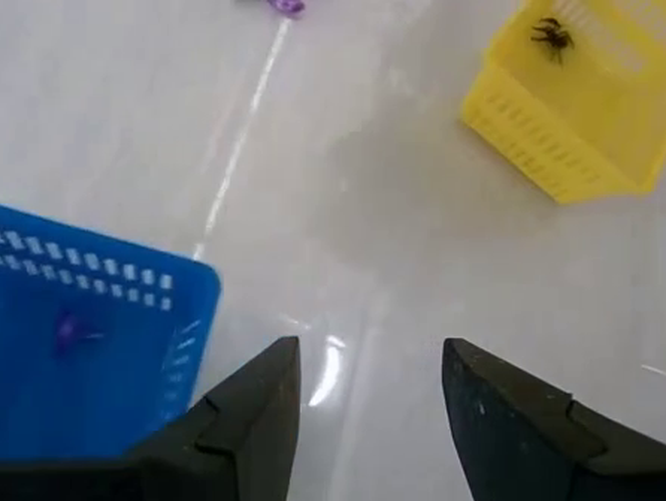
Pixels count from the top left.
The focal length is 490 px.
**Question:** If a crop mistakenly cut the part of the blue basket at pixel column 12, row 344 out of the photo, which half was kept, right or left? Return JSON.
**Answer:** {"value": "right"}

**Question:** Which way must the camera pan, left or right, for the blue basket at pixel column 12, row 344 to leave the frame without ever passing the middle? Return JSON.
**Answer:** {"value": "right"}

